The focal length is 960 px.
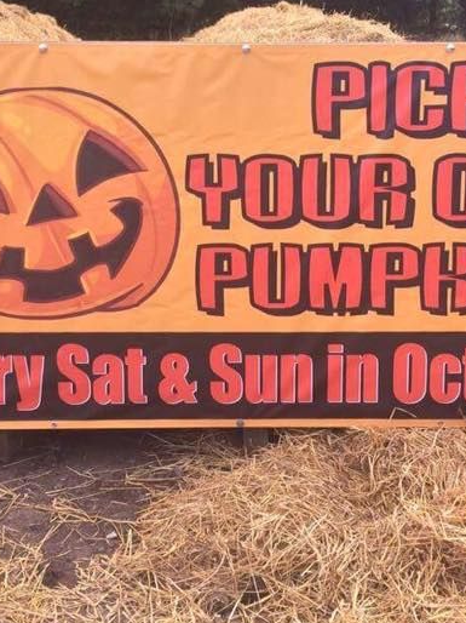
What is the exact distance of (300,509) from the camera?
316 centimetres

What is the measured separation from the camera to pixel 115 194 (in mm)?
3397

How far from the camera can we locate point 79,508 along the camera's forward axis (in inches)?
136

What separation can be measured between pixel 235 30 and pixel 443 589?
13714 mm

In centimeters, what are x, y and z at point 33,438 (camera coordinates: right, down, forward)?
(-80, 50, 395)

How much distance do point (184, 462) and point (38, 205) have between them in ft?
3.63

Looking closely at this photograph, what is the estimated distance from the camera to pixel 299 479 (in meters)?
3.32

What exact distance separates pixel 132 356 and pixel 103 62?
3.49 feet

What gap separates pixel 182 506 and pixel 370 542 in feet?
2.14

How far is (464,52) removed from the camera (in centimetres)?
326

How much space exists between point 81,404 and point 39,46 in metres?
1.29

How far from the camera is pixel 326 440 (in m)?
3.59

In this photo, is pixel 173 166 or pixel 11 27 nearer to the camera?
pixel 173 166

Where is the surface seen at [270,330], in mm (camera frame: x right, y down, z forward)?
(136, 66, 3486)

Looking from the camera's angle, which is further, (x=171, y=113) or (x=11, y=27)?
(x=11, y=27)

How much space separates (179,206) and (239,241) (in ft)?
0.81

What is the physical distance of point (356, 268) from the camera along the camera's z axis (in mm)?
3424

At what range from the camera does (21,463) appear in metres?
3.79

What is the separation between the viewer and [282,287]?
3450 mm

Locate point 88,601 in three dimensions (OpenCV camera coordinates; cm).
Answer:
(-42, 84, 292)

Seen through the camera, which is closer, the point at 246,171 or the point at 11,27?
the point at 246,171
